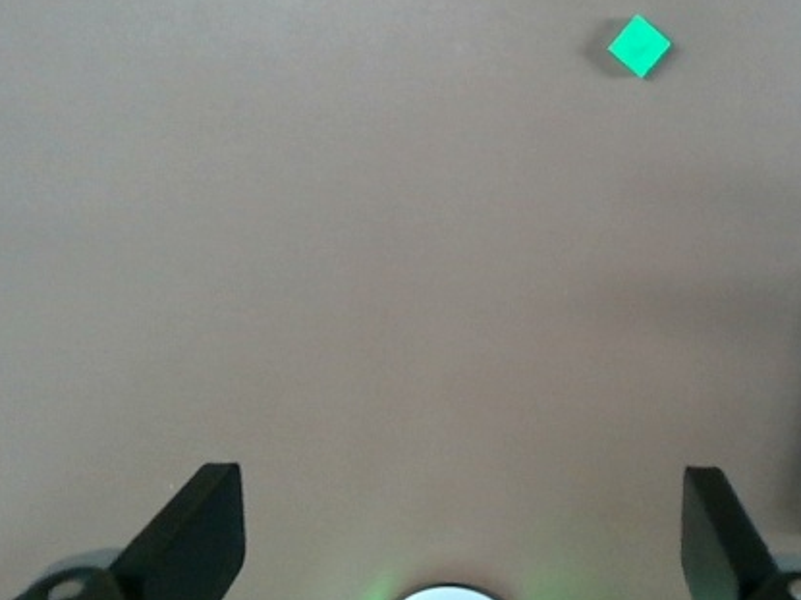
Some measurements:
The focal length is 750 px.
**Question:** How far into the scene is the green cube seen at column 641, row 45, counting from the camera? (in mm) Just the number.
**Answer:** 604

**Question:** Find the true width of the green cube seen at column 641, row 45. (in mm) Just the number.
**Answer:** 37

